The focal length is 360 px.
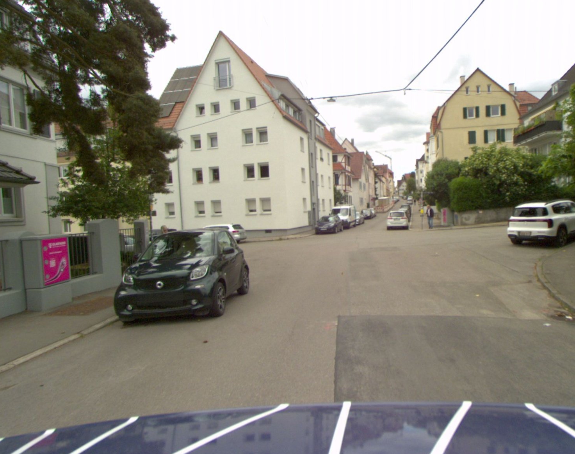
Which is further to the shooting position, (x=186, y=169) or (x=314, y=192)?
(x=314, y=192)

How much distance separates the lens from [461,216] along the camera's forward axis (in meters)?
24.9

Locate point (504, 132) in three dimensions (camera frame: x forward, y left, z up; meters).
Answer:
(39.77, -26.76, 11.67)

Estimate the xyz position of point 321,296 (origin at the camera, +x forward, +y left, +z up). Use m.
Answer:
(7.79, -0.81, -1.52)

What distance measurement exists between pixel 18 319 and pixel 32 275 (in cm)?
83

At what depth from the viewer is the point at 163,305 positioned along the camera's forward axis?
600cm

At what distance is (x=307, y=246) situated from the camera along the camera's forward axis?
19682mm

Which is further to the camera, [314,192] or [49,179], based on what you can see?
[314,192]

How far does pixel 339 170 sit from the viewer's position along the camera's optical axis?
50.7 m

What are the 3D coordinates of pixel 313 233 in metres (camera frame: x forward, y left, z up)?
(30.28, -2.45, -0.53)

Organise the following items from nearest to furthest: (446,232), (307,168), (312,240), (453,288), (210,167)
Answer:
(453,288) → (446,232) → (312,240) → (210,167) → (307,168)

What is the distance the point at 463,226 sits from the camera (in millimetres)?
24713

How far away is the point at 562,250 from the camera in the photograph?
436 inches

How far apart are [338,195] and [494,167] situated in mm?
23766

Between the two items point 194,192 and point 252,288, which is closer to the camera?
point 252,288

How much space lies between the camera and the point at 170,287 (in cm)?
606

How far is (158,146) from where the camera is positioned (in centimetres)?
1006

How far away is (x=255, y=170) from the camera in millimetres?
29481

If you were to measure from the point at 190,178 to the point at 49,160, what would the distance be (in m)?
15.8

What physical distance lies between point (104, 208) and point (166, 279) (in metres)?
9.05

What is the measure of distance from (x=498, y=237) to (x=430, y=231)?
849cm

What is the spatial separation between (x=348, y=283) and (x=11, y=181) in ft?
35.9

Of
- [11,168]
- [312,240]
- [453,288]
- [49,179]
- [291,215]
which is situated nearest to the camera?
[453,288]
